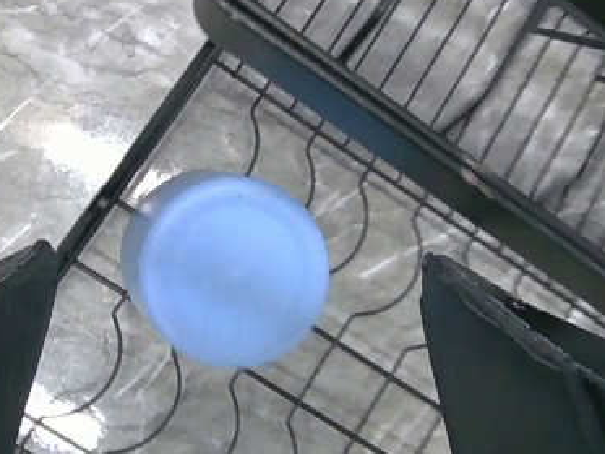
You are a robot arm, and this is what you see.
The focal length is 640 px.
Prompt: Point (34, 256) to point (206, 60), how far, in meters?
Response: around 0.202 m

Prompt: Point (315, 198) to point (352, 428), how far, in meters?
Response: around 0.129 m

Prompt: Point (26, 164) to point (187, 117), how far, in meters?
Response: around 0.090 m

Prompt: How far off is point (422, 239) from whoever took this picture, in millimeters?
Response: around 372 mm

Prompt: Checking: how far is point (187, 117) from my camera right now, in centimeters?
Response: around 34.2 cm

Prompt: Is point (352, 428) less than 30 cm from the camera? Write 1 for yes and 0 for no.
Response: 0

